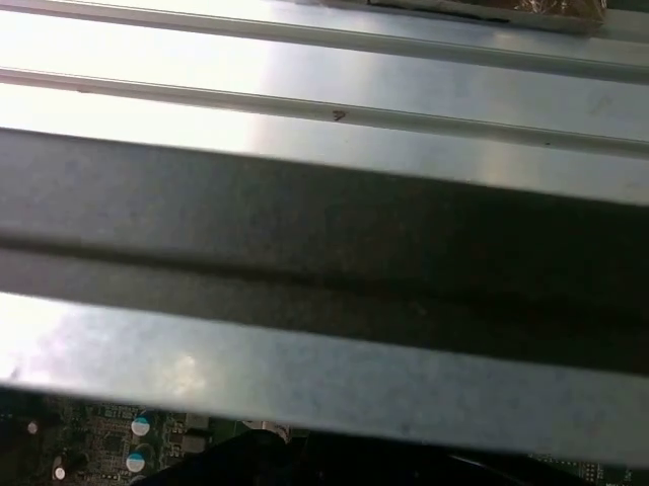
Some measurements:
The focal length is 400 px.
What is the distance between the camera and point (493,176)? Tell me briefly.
The estimated depth of point (493,176) from the camera is 208 mm.
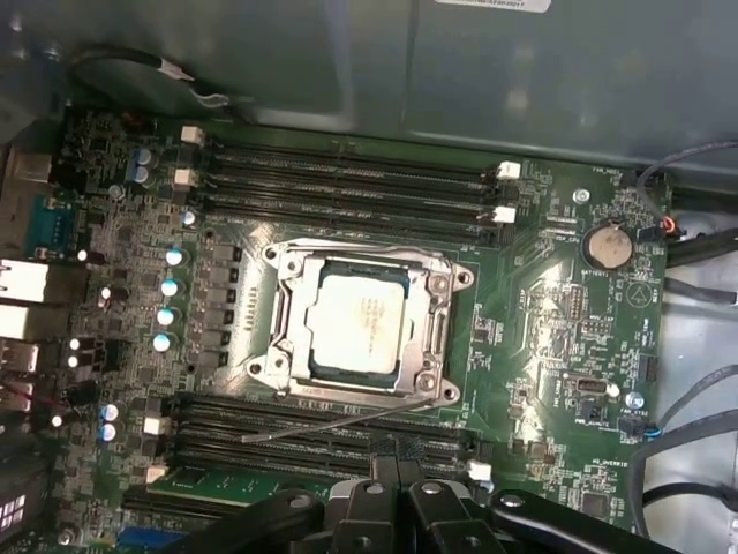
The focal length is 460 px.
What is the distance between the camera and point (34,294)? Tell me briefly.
The estimated depth of point (34,294) from the camera is 199 mm.
